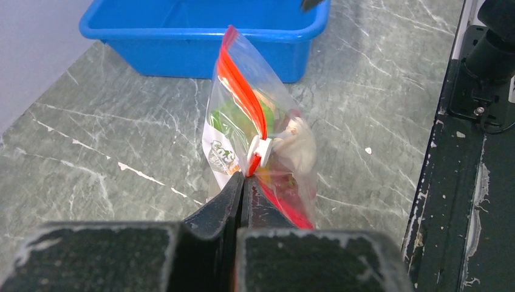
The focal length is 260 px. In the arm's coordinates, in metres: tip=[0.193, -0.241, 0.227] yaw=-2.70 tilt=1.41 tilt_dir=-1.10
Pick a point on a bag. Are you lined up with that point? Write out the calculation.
Bag: at (258, 140)
Where the gripper would land, going straight down: (246, 178)
Gap right in the picture ≈ 0.011 m
Gap up in the picture ≈ 0.011 m
Picture right, in the arm's axes = (cos(yaw), sin(yaw)) = (cos(-2.70), sin(-2.70)) = (-0.904, -0.427)
Picture up, in the arm's axes = (-sin(yaw), cos(yaw)) = (0.427, -0.904)
Move = gap right × picture right + gap up × picture up = 0.011 × (-0.904, -0.427) + 0.011 × (0.427, -0.904) = (-0.005, -0.015) m
Target = tip + move = (0.193, -0.241) + (-0.005, -0.015) = (0.188, -0.256) m
Distance to move = √((-0.005)² + (-0.015)²) = 0.016 m
Lined up (within 0.02 m)? 0.016 < 0.02, so yes
